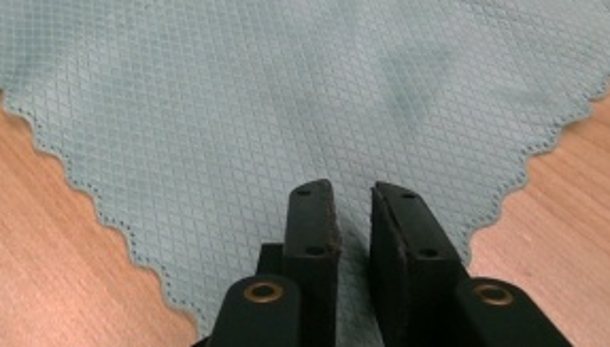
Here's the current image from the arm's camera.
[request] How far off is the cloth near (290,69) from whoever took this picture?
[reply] Roughly 0.137 meters from the viewpoint.
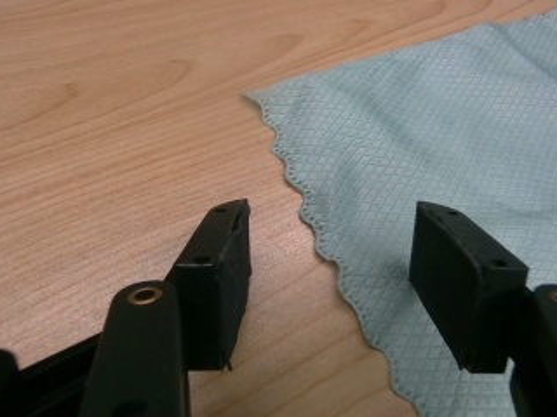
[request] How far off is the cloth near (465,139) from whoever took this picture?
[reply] Roughly 0.142 meters from the viewpoint.
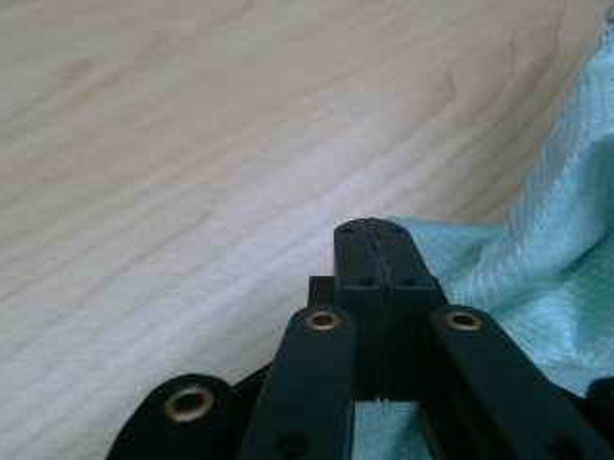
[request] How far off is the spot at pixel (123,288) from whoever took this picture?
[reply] Roughly 0.136 meters from the viewpoint.
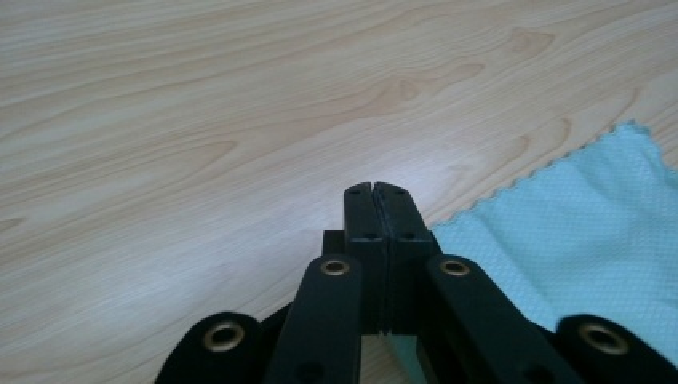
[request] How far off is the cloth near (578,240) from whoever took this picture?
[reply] Roughly 0.171 meters from the viewpoint.
